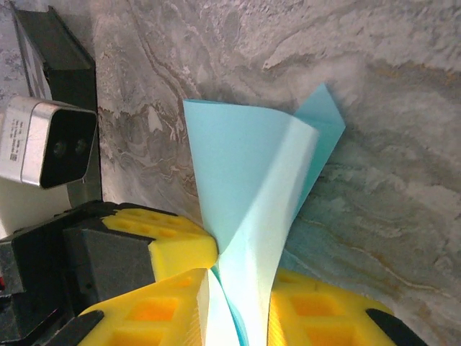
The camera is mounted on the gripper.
> Can you tell me the distance from the gripper's fingers to the folded paper @ x=252, y=180 in inches?
around 1.5 in
